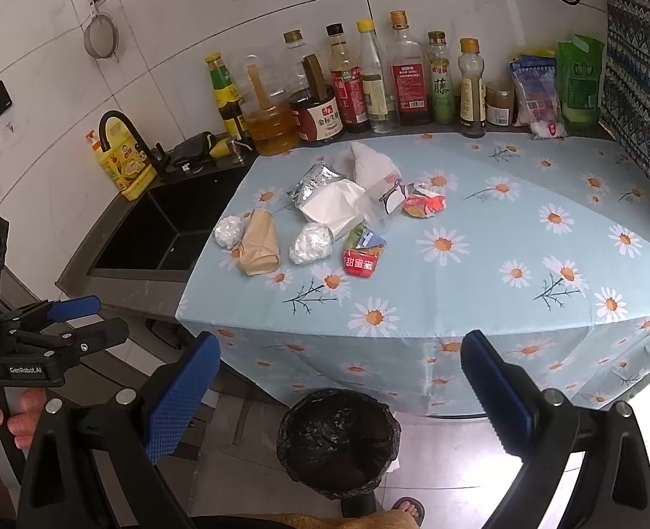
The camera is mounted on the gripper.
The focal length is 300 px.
Prompt: Which has more distance from the camera: point column 546, row 341 or the black sink seen at column 162, row 233?
Response: The black sink seen at column 162, row 233 is further.

Prompt: Estimate the camera's range to the foil wrapper seen at column 311, row 184.
Response: Looks like 43.0 cm.

Prompt: Pick the farther one: the crushed white cup seen at column 334, row 205 or the black-lined trash bin seen at column 338, row 439.
Response: That's the black-lined trash bin.

Prompt: Report the depth value at the red snack wrapper seen at column 363, row 259.
Response: Around 36.0 cm.

